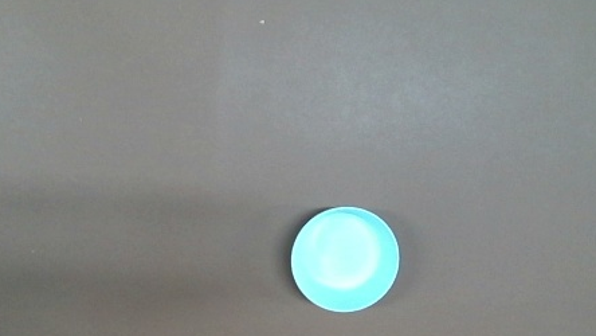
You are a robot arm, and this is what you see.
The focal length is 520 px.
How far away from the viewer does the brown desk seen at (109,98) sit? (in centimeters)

About 57.7 centimeters from the camera.

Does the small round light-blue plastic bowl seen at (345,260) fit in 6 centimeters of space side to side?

no

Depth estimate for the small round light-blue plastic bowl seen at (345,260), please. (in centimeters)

60.9 centimeters or so.

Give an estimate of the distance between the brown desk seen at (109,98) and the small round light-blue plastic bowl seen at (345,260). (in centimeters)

Just about 32.4 centimeters.

